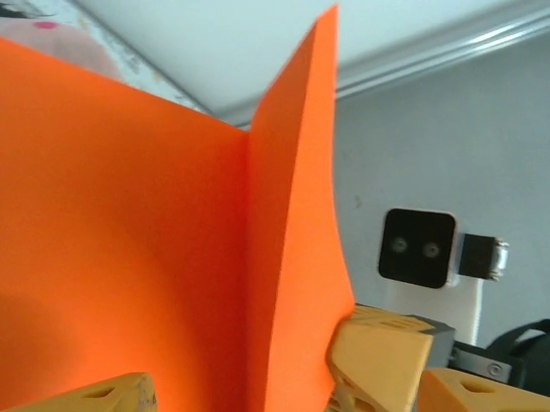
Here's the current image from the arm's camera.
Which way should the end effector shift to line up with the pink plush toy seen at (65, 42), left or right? The pink plush toy seen at (65, 42)? left.
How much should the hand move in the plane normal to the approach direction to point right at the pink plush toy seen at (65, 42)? Move the gripper 0.169 m left and 0.081 m up.
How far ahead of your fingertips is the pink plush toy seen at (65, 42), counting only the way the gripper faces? Close to 0.269 m.
